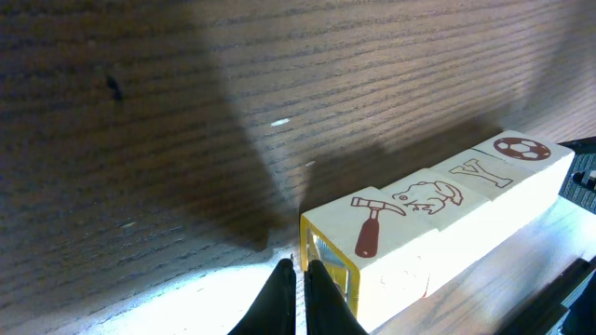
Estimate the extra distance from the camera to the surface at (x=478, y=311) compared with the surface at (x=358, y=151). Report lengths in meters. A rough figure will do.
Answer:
0.16
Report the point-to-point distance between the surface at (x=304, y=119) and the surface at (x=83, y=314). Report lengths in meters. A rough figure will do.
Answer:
0.07
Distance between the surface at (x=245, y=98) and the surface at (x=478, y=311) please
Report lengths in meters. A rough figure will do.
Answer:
0.29
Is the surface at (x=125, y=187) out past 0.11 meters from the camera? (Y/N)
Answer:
N
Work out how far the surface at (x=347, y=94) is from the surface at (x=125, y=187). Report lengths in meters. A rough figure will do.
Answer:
0.06
